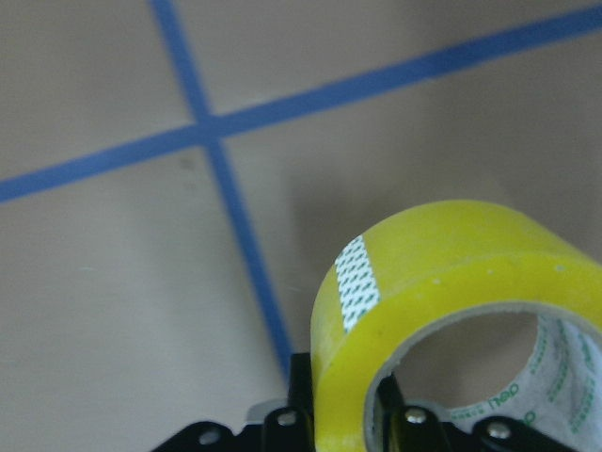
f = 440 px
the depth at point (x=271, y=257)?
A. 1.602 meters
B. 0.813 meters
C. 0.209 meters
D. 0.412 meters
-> C. 0.209 meters
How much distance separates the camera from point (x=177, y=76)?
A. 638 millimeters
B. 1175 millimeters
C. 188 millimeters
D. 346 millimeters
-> C. 188 millimeters
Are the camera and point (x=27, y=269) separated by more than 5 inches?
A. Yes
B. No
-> A. Yes
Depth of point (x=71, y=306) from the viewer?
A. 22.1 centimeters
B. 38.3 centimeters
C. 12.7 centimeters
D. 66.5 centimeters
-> A. 22.1 centimeters
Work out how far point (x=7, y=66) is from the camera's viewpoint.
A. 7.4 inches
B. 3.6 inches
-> A. 7.4 inches
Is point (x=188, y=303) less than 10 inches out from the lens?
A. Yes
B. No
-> A. Yes
